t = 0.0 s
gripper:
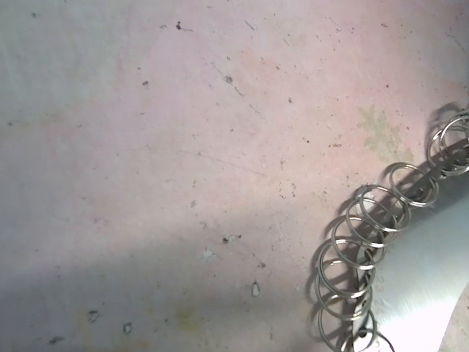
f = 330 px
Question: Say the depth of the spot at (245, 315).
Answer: 11.8 centimeters.

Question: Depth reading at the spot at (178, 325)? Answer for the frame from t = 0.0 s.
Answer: 11.5 centimeters.

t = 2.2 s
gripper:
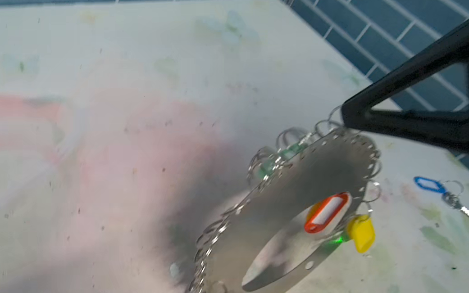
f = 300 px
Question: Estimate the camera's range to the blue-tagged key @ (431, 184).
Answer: 51.9 centimeters.

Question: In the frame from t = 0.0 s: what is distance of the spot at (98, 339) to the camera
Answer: 11.1 centimeters.

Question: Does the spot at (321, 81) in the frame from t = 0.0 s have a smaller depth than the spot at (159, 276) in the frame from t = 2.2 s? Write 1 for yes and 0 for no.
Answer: 1

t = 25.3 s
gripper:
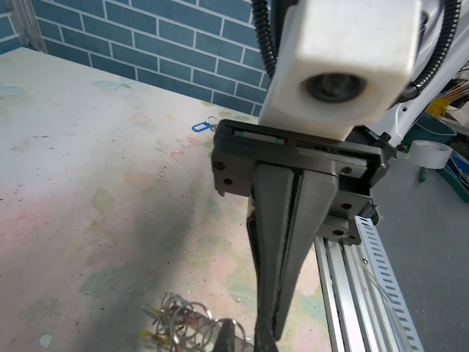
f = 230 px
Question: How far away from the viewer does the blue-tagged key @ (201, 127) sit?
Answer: 52.8 centimeters.

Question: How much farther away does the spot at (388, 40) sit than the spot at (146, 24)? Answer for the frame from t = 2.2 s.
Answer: 20.2 centimeters.

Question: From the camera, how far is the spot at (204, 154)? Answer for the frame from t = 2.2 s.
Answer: 36.2 centimeters.

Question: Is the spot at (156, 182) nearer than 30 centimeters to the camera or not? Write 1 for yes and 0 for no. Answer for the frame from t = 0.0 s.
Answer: 1

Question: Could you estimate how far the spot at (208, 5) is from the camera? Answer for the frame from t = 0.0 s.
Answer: 14.9 centimeters.

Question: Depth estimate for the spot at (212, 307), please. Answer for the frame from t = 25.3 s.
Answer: 26.2 centimeters.

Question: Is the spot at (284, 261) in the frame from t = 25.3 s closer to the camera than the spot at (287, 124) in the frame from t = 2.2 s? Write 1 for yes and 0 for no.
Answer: 1

